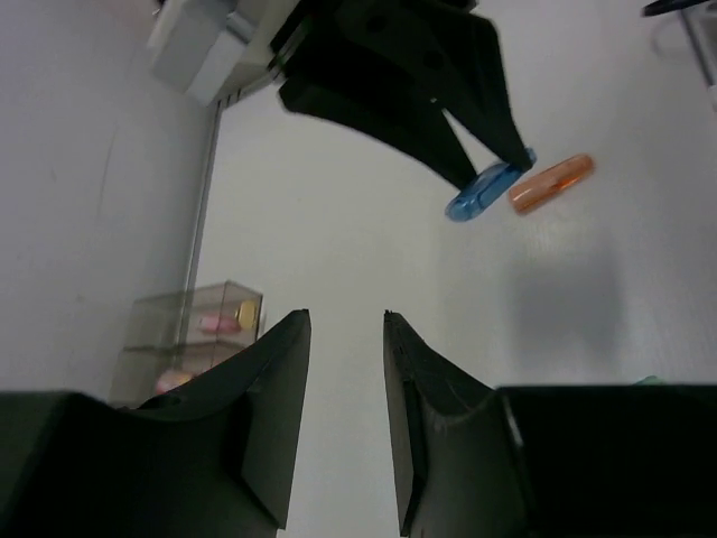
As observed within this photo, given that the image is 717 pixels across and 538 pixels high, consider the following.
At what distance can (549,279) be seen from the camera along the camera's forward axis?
41.6cm

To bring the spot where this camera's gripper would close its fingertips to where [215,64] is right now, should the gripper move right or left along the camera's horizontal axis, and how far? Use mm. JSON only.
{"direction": "left", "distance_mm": 45}

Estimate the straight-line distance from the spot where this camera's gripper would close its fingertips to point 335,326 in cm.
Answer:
39.0

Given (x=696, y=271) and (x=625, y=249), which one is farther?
(x=625, y=249)

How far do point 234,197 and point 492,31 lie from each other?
0.588 m

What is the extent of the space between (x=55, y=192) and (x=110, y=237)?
0.096m

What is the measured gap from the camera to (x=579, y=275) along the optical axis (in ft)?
1.321

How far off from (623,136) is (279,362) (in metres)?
0.444

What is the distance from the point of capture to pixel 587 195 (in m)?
0.422

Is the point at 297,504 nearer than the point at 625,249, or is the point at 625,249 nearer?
the point at 625,249

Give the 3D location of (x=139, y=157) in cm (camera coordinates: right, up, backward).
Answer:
(-38.9, 19.5, -75.9)

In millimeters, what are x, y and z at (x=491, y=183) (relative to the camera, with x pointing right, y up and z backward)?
(65, 43, -221)

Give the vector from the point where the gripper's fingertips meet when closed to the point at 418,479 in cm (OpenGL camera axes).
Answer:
(1.6, -1.8, 7.4)

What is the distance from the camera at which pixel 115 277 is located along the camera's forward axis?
2.251 feet

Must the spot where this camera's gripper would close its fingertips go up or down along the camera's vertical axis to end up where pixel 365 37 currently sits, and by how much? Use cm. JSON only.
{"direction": "up", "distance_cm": 11.2}

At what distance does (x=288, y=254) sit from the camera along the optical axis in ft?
2.044

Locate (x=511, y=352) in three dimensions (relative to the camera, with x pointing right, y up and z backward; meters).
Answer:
(0.140, -0.078, -0.413)

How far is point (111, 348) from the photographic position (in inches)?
26.02

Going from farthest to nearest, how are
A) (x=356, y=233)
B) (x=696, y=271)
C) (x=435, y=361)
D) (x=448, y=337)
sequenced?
1. (x=356, y=233)
2. (x=448, y=337)
3. (x=696, y=271)
4. (x=435, y=361)

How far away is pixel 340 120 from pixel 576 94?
0.361 m

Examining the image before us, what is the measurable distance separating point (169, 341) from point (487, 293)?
1.732ft

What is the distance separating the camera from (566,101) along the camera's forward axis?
18.44 inches

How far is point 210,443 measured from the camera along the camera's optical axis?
61 mm

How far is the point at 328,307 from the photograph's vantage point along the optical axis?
55.0 cm

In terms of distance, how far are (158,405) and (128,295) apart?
2.336 feet

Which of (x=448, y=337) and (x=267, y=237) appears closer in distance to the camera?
(x=448, y=337)

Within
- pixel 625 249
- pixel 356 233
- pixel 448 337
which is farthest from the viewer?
pixel 356 233
